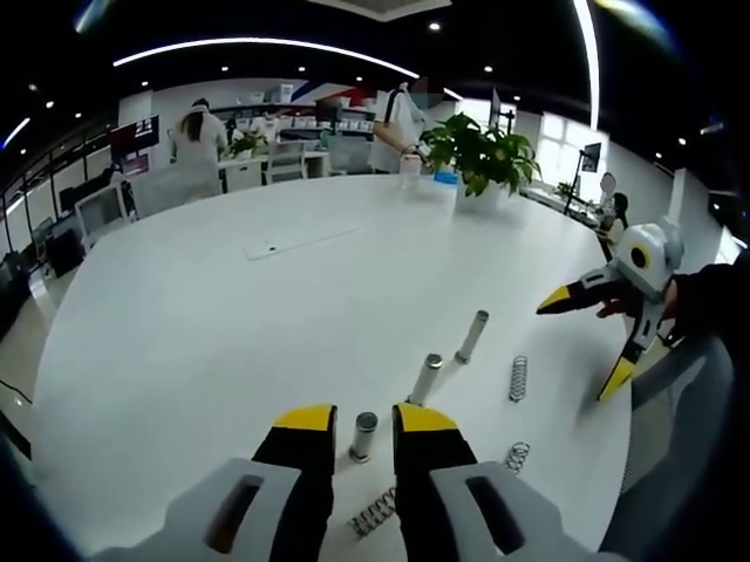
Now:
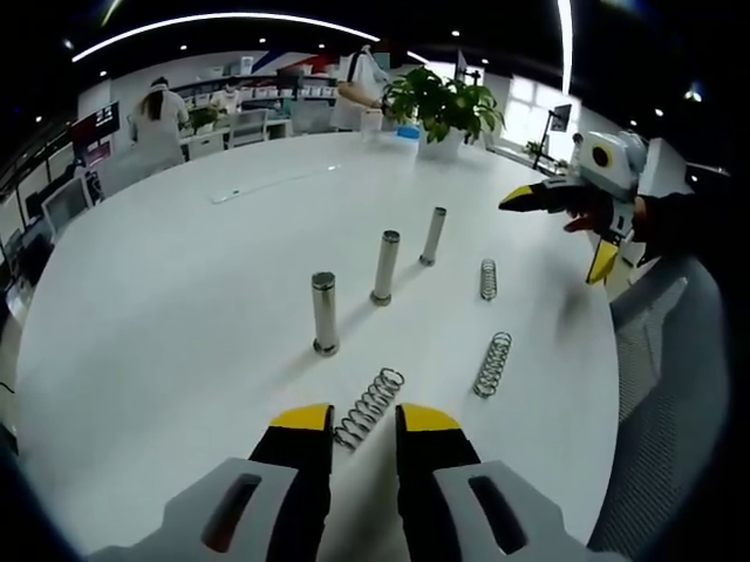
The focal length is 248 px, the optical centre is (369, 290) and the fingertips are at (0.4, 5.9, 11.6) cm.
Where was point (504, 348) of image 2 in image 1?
[522, 457]
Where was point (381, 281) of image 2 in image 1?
[418, 395]
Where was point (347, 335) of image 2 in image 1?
[380, 441]
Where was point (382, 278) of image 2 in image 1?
[419, 393]
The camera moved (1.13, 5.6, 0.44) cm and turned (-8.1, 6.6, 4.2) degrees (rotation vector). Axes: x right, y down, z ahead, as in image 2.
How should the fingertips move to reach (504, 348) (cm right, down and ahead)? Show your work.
Same point in image 1: (522, 457)
Lens distortion: too large to triangulate
Estimated depth ≈ 16.4 cm
Right of the camera ≈ 10.2 cm
Down from the camera ≈ 4.4 cm
From the fingertips = (right, down, depth) − fingertips = (10.2, 4.4, 16.4) − (0.4, 5.9, 11.6) = (9.8, -1.5, 4.8) cm
Would closing now pinch that exact spot? no
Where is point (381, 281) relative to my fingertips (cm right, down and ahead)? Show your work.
Same point in image 1: (418, 395)
Lens distortion: too large to triangulate
Estimated depth ≈ 17.9 cm
Right of the camera = (x − centre x) × depth / focal length = (381 − 369) × 17.9 / 248 = 0.9 cm
Down from the camera = (y − centre y) × depth / focal length = (281 − 290) × 17.9 / 248 = -0.6 cm
From the fingertips = (right, down, depth) − fingertips = (0.9, -0.6, 17.9) − (0.4, 5.9, 11.6) = (0.5, -6.5, 6.3) cm
Would closing now pinch that exact spot? no
